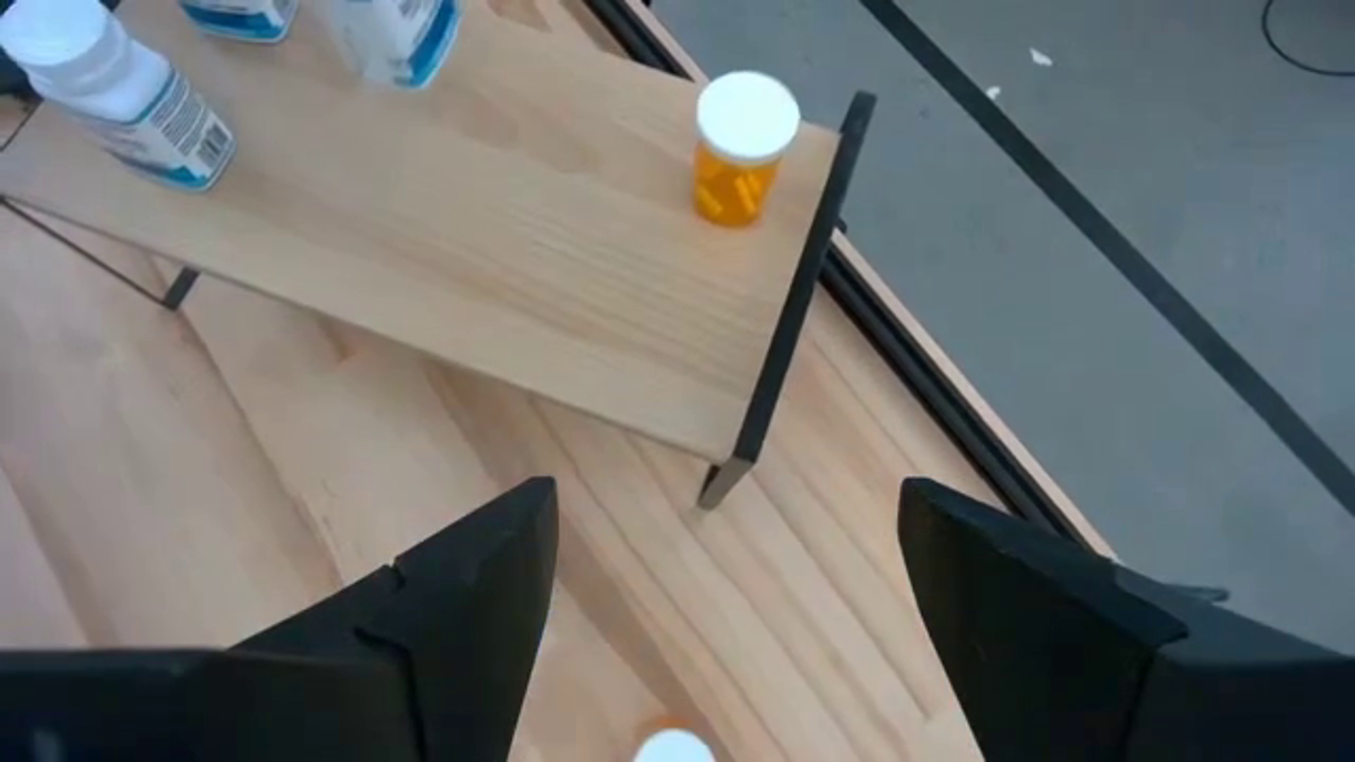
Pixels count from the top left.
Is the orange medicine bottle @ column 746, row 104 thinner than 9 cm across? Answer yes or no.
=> Yes.
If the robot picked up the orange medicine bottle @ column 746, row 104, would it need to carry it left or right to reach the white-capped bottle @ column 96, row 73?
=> Left.
